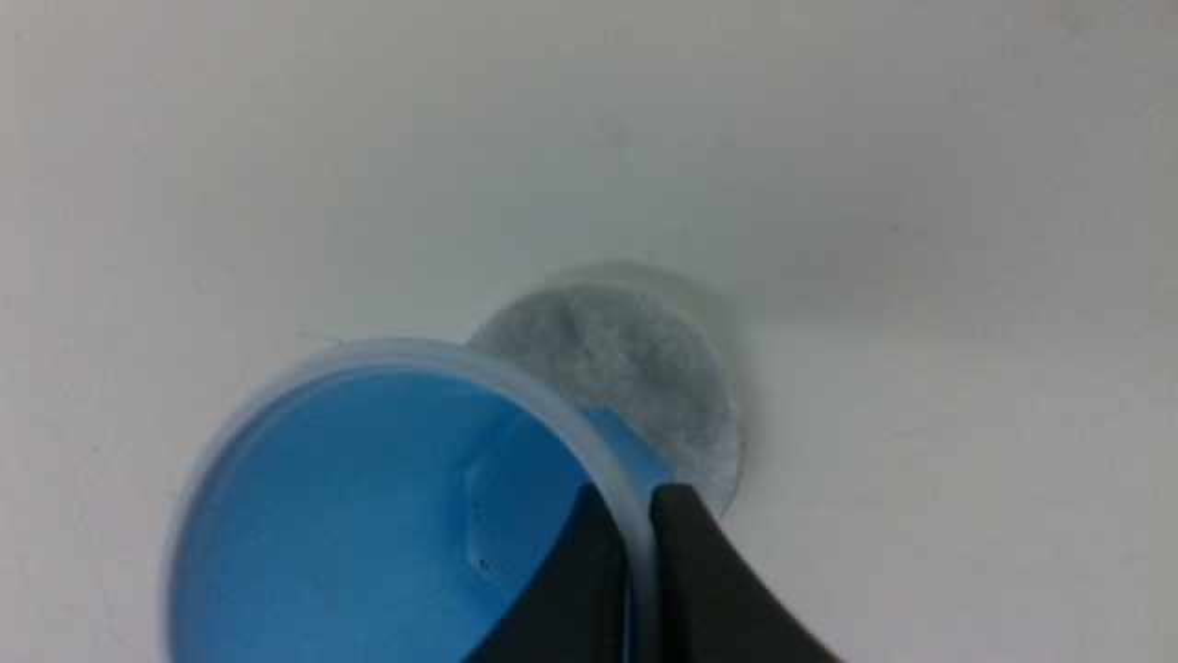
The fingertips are 5in off the table.
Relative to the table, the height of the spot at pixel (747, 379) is 0in.
